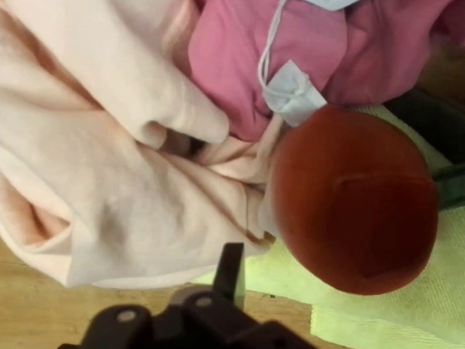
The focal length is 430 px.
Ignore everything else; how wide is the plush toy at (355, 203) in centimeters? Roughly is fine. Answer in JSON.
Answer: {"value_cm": 7}
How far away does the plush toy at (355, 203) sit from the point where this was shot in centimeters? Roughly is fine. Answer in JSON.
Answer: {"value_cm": 16}
